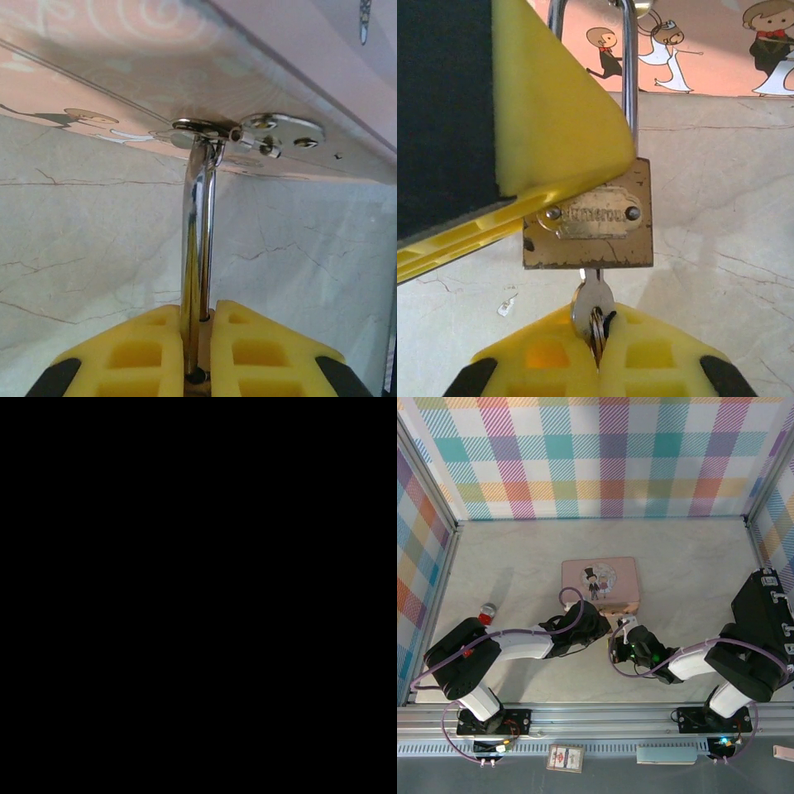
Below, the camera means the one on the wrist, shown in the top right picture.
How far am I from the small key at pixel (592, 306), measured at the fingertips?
0.016 meters.
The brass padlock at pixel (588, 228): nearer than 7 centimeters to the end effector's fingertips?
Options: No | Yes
Yes
